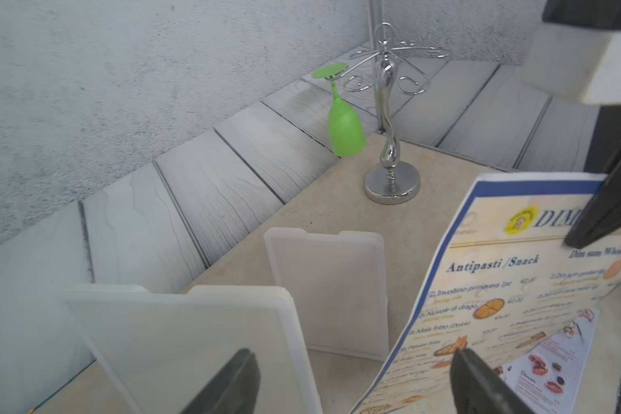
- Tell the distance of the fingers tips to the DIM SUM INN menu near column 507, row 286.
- 5.3 inches.
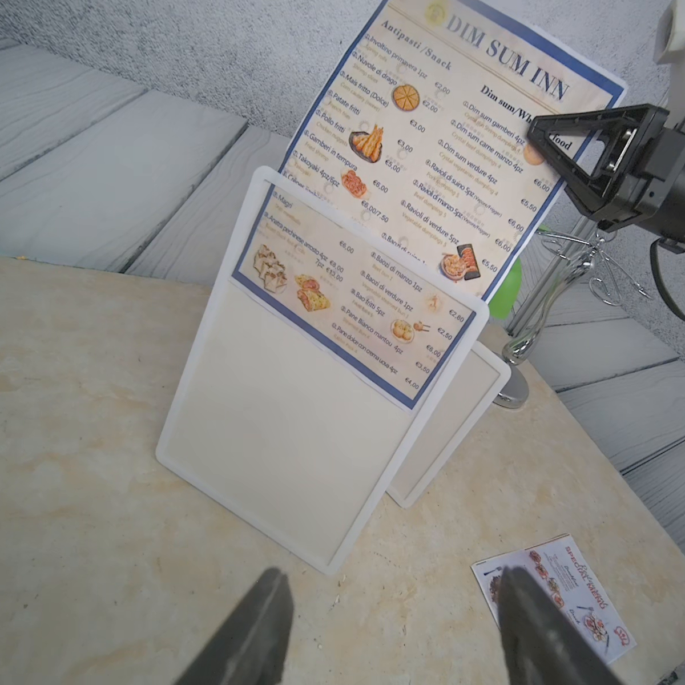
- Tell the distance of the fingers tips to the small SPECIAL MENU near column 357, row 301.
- 9.7 inches.
